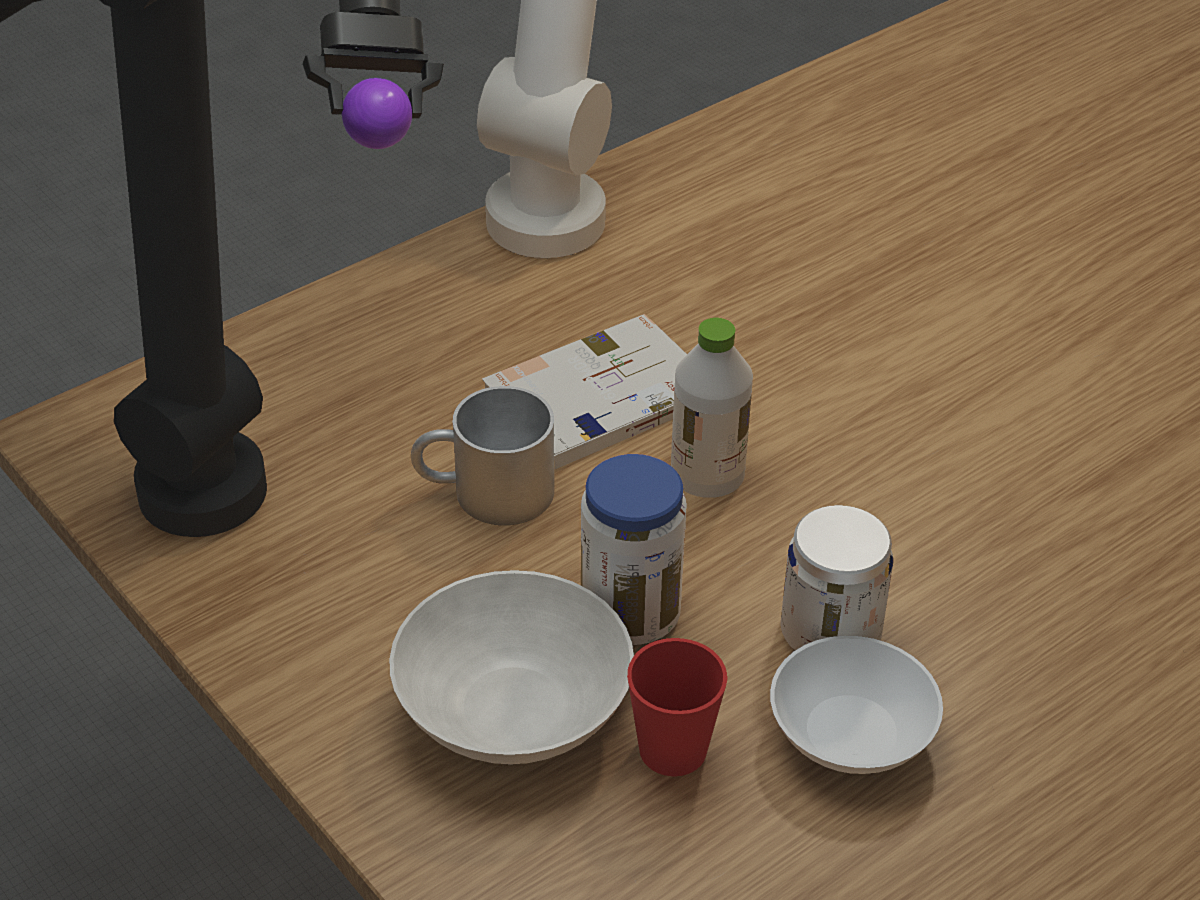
What is the distance between the camera and the bowl at (511,666)?
Answer:
about 1.57 m
Find the depth of the surface at (903,203).
Answer:
about 2.04 m
Can you tell if the surface at (1132,833) is closer to the camera than the surface at (432,404)?
Answer:
yes
What depth does the camera see the ball at (376,113) at?
Answer:
about 1.59 m
Is the gap between the camera and the surface at (565,477) smaller than 3.4 m?
Answer:
yes
What's the range from the camera to the bottle at (711,413)?
Answer:
about 1.65 m
Could you estimate how far the surface at (458,666) is from the camera?
Answer:
about 1.56 m
Can you tell how far the surface at (565,238) is from the camera?
Answer:
about 1.95 m
